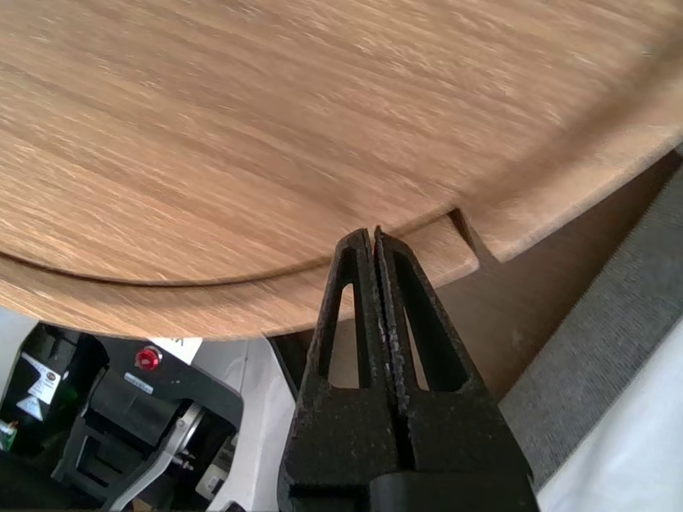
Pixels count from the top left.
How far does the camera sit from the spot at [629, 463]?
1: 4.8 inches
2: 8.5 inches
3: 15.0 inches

3

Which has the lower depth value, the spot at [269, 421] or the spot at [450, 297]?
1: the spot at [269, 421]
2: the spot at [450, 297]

1

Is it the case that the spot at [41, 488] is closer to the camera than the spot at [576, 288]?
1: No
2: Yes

2

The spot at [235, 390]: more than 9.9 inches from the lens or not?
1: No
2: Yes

2

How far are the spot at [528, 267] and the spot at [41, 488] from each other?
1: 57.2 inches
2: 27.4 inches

2

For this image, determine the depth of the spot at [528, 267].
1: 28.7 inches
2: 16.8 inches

1

